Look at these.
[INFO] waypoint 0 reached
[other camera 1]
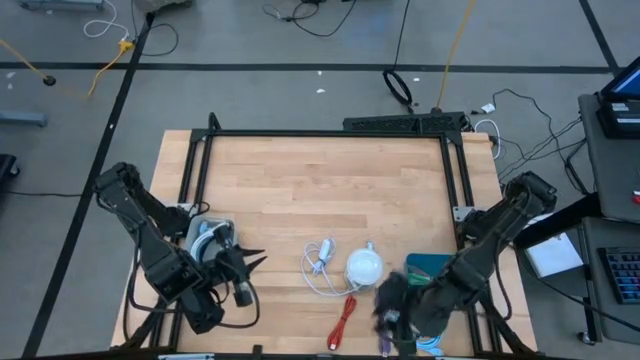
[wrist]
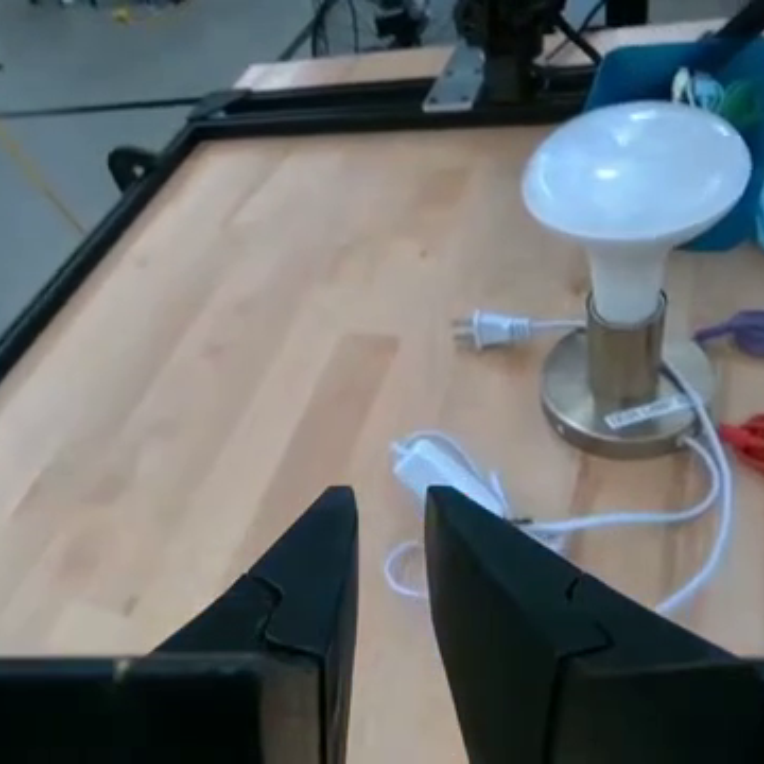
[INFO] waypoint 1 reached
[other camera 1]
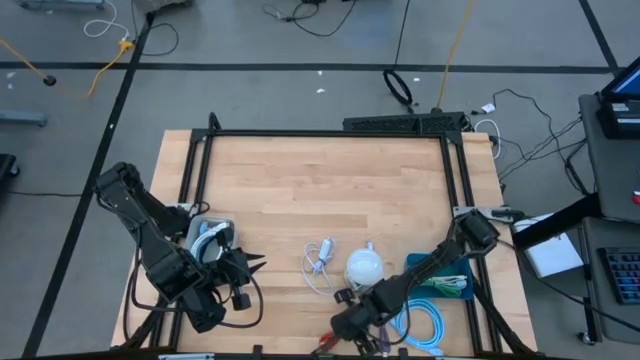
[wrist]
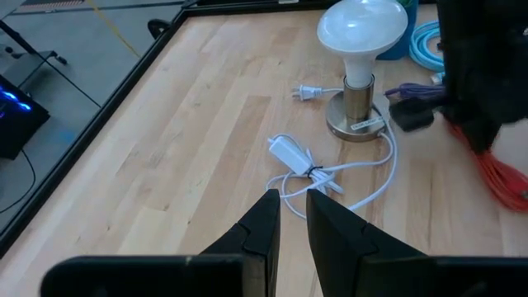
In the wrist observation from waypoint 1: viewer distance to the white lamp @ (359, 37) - 11.0 inches
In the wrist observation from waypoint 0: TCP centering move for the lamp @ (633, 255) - 5.0 inches right and 0.3 inches up
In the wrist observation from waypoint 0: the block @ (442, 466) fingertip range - 10.4 inches
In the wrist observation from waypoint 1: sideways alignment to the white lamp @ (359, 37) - 3.4 inches right
